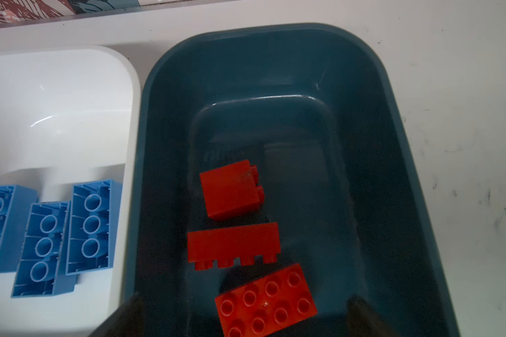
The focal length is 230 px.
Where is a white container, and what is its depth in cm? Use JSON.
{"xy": [29, 118], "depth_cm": 21.6}
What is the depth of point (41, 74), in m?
0.187
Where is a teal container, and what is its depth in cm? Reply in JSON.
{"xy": [279, 97], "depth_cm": 21.5}
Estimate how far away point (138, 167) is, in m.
0.141
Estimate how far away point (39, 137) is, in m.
0.220
